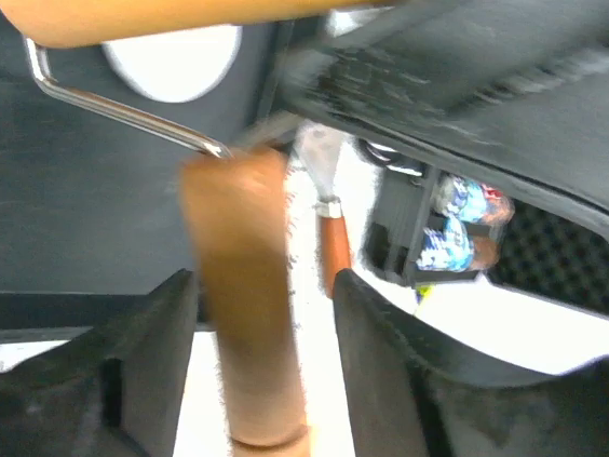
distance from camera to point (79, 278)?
23.3 centimeters

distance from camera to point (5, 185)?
19.5 centimeters

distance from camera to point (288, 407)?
13.7 centimeters

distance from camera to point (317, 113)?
10.6 centimeters

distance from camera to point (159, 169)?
25.4 centimeters

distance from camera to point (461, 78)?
9.6 centimeters

